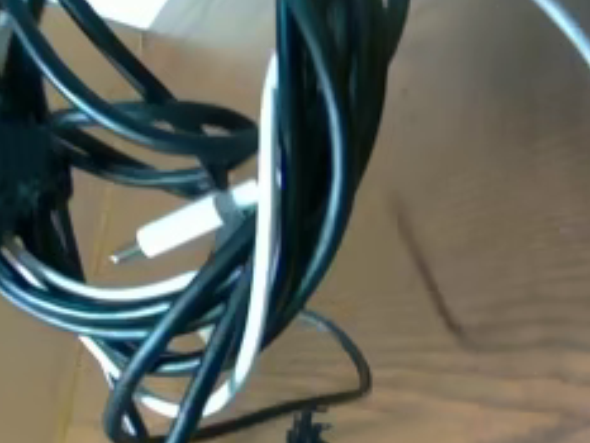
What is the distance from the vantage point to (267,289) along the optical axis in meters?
0.15

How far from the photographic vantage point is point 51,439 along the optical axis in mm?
957

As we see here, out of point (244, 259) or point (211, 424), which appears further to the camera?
point (211, 424)

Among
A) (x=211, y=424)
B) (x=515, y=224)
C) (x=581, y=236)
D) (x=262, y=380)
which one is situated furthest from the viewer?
(x=211, y=424)

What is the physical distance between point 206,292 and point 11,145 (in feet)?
0.21

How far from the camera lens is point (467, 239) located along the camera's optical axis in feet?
1.16

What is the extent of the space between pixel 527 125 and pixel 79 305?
216mm

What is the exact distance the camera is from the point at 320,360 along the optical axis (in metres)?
0.44

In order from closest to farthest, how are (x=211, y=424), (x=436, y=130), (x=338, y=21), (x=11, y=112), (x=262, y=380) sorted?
(x=338, y=21), (x=11, y=112), (x=436, y=130), (x=262, y=380), (x=211, y=424)

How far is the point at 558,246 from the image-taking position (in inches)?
12.19

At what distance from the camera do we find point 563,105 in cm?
32.5

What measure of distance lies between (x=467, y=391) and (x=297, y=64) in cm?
21.4

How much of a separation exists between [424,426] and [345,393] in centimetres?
6.2

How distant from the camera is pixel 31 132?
188mm

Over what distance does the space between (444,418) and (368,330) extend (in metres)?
0.07

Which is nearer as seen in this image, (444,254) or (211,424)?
(444,254)

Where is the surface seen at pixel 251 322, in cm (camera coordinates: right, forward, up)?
(-0.8, 15.4, -1.9)

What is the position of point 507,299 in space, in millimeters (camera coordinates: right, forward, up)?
(75, 325, -29)

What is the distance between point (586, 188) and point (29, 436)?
2.648 feet

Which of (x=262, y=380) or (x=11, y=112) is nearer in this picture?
(x=11, y=112)

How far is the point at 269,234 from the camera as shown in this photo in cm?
15.1

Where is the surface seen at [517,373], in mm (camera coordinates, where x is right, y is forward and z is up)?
(75, 312, -53)

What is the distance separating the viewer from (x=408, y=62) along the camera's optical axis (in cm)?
43.0
